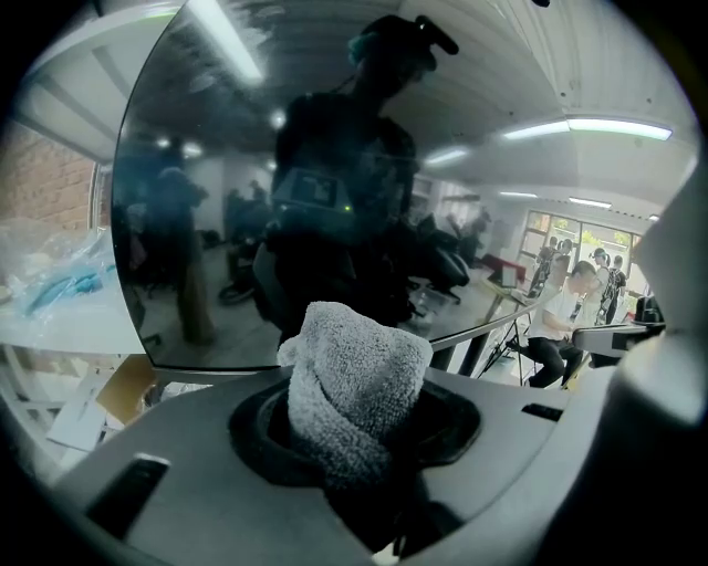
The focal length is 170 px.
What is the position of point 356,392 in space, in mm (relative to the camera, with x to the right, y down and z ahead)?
(2, 49, 66)

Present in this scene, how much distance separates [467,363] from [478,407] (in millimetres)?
601

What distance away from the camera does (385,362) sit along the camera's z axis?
0.074m

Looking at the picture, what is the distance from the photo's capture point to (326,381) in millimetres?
70

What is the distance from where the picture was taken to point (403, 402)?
64 millimetres

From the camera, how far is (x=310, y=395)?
0.066m

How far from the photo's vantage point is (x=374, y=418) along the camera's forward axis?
0.061 m

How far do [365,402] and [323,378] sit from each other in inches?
0.86

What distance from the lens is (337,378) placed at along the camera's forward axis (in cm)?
6.9

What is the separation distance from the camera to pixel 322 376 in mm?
71

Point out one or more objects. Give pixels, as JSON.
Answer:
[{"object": "large glossy black TV screen", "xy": [210, 210]}]

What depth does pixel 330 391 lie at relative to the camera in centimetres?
6.7

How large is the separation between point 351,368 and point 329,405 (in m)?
0.019

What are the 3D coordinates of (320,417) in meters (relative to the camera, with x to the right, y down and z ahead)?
(-0.014, 0.058, 0.059)
